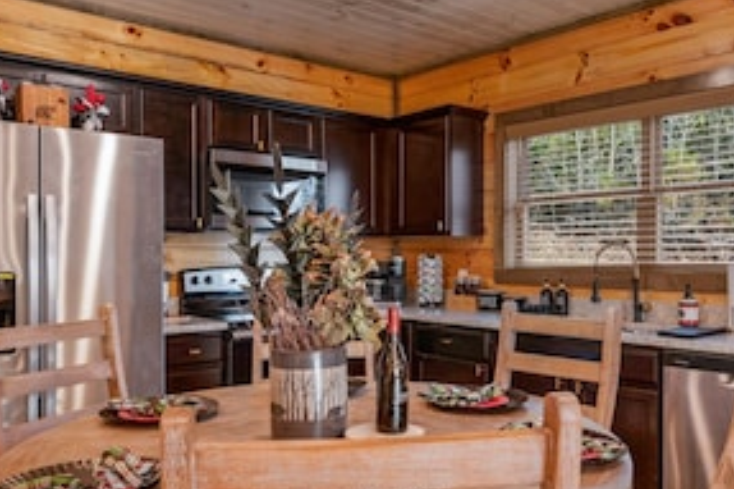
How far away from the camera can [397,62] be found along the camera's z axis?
504 centimetres

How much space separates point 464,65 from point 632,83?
1.33m

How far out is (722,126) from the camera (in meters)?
3.52

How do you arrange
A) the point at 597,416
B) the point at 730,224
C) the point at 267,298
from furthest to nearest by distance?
the point at 730,224
the point at 597,416
the point at 267,298

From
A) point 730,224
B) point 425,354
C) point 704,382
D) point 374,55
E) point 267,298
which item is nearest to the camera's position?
point 267,298

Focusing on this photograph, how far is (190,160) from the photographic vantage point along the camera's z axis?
4.02m

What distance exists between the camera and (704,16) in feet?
11.7

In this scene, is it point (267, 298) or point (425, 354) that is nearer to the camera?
point (267, 298)

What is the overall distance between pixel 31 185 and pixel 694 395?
2.86m

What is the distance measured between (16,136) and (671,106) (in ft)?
10.1

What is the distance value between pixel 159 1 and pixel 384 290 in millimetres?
2319

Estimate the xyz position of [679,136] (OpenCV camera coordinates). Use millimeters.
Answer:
(1635, -556, 3690)

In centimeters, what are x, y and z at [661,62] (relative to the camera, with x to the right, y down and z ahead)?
(155, -95, 373)

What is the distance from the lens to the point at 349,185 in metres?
4.73

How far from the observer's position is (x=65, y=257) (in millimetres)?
3151

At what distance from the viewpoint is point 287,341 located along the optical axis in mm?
1538

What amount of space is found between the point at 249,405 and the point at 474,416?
0.62 m

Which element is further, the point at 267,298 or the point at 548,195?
the point at 548,195

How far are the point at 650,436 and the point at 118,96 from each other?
3.06m

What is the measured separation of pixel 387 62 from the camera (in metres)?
5.05

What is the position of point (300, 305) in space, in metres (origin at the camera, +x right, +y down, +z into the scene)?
(-0.14, 0.13, 1.56)

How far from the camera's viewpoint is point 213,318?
400cm
